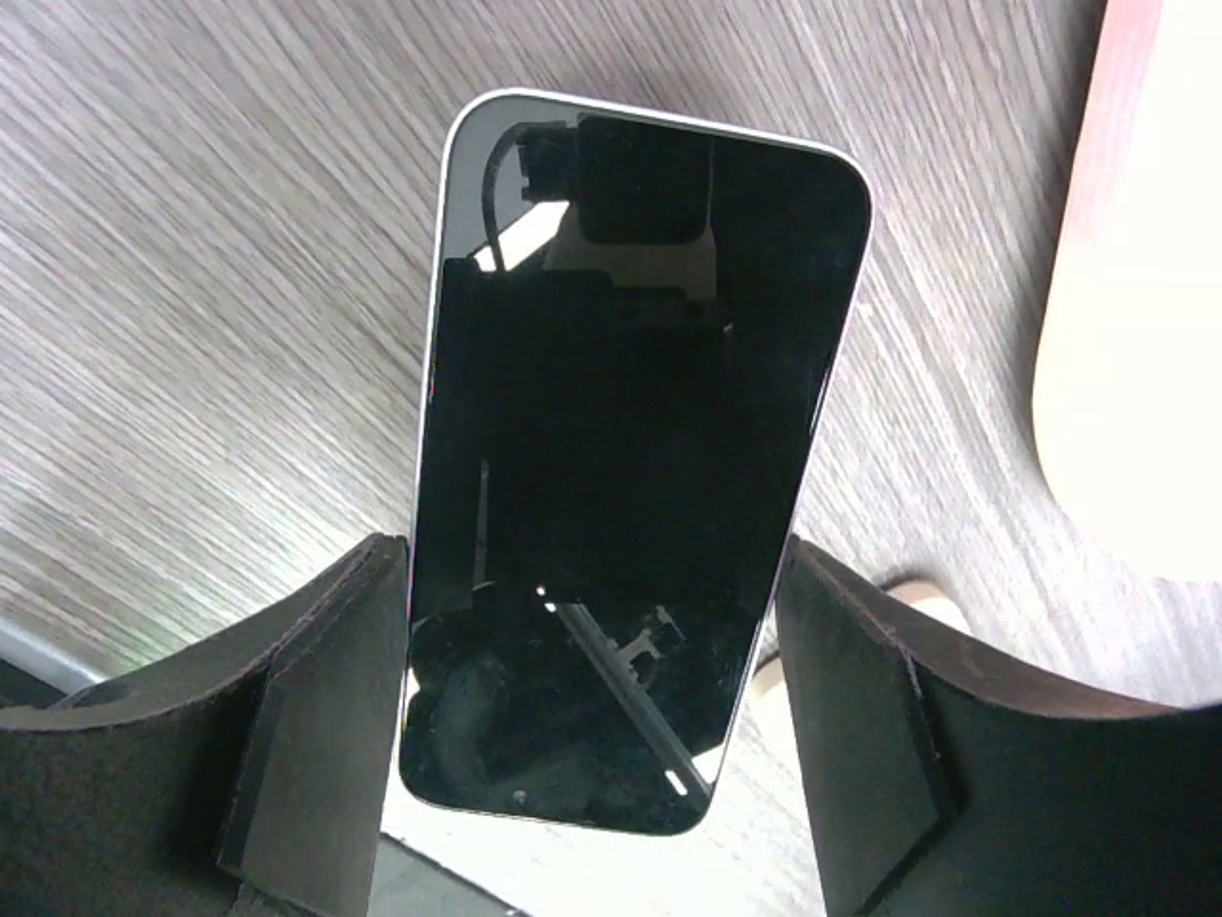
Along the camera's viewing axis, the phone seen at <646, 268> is five inches out.
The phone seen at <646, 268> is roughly three inches across.
